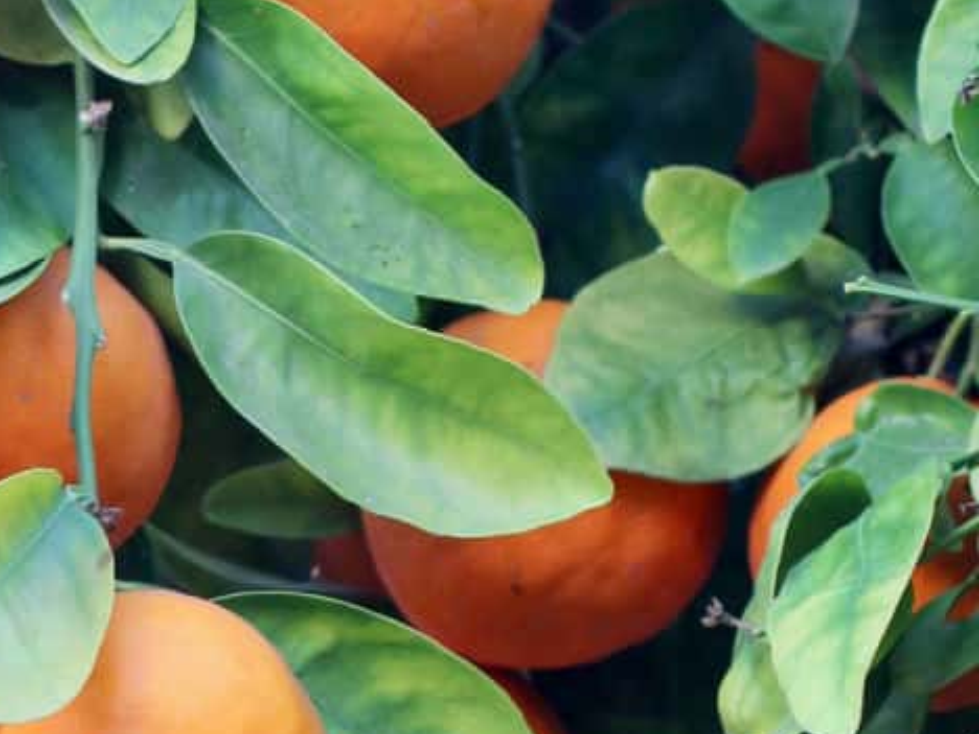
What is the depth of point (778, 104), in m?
1.737
